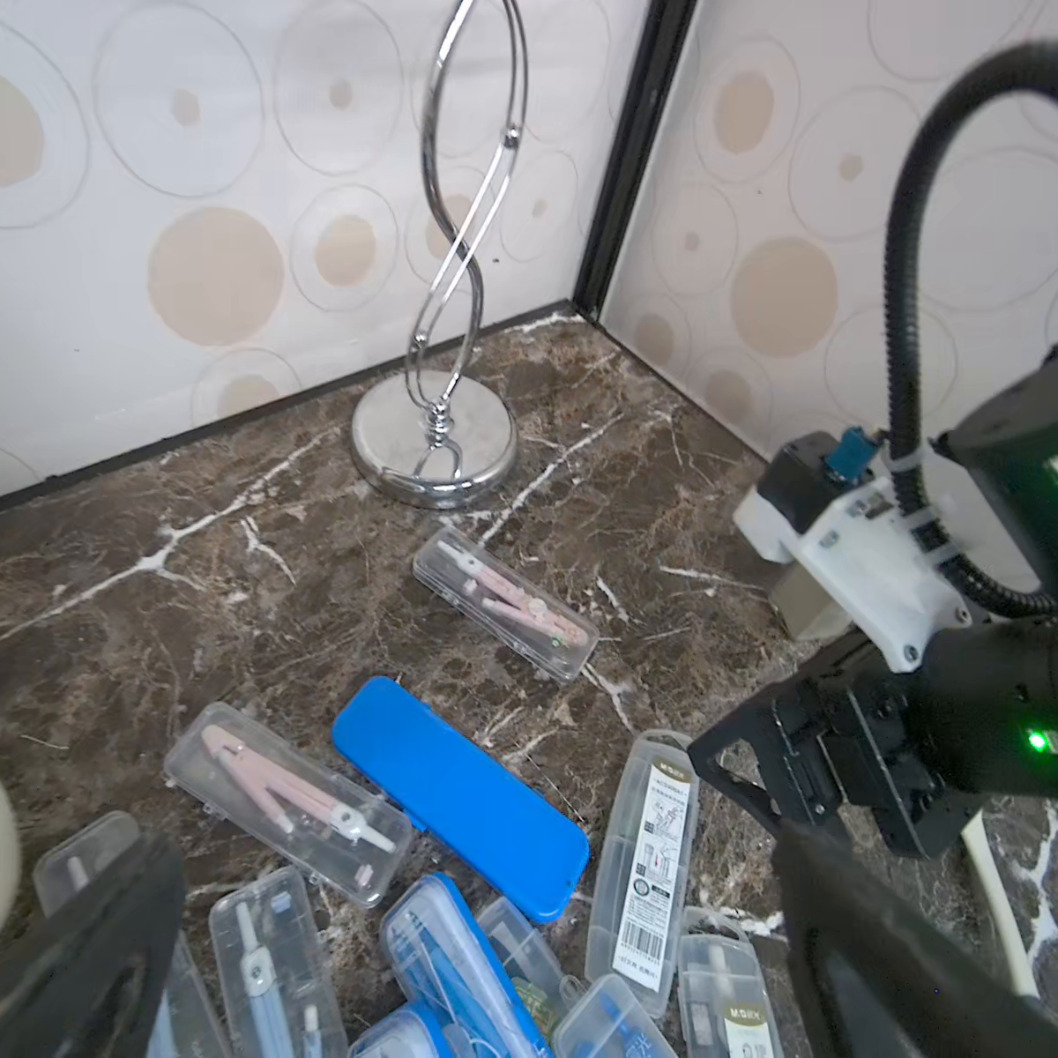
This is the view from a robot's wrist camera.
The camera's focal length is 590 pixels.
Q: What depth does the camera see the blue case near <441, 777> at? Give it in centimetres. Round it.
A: About 34 centimetres from the camera.
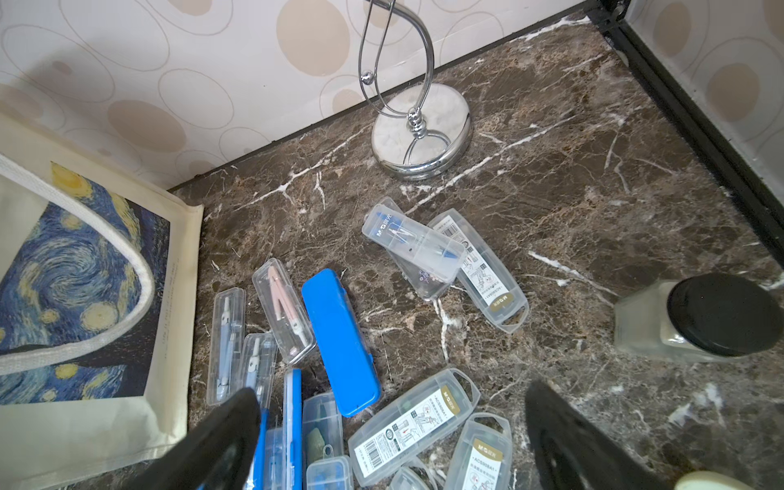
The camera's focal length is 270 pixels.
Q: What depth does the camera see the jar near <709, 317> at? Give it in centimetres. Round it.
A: About 15 centimetres from the camera.
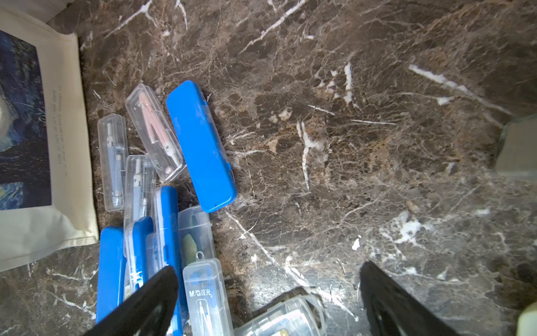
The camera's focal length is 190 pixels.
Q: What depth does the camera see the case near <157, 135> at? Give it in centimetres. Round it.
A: About 26 centimetres from the camera.
